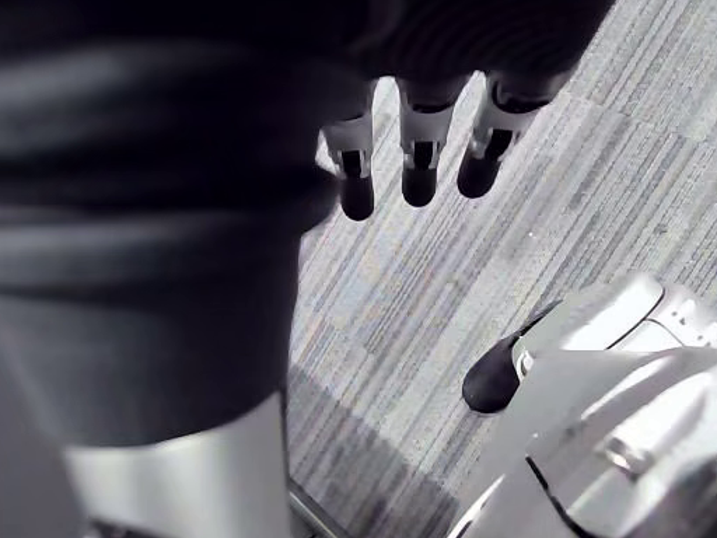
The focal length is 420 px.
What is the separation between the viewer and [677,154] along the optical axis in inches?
21.64

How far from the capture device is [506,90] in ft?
0.34

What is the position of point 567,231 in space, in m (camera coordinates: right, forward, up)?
(0.286, 0.582, 0.051)

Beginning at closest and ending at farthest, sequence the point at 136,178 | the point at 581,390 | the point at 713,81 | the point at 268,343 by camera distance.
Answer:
the point at 136,178
the point at 268,343
the point at 581,390
the point at 713,81

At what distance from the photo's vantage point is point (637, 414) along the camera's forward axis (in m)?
0.08

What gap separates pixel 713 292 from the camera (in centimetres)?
50.7

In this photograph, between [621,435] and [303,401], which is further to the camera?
[303,401]

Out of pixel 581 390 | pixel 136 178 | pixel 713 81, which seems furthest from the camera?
pixel 713 81

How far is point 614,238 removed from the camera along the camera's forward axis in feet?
1.83

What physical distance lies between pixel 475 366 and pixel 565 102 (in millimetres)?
395

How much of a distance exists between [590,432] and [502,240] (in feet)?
1.80

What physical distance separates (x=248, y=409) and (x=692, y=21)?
0.77 m

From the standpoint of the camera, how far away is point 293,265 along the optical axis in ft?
0.23

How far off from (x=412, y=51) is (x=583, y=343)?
0.26 meters

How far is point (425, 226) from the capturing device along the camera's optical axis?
2.159ft

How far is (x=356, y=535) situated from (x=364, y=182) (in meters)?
0.60

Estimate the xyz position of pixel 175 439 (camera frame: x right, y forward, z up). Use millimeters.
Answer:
(-28, 64, -26)

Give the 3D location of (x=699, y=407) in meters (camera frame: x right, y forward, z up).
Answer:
(0.062, 0.075, -0.025)

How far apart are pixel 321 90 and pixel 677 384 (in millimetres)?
86

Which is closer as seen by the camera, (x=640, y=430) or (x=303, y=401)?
(x=640, y=430)

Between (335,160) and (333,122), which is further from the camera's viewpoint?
(335,160)

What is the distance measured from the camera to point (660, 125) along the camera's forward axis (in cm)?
56.3

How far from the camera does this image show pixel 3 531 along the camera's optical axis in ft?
0.72
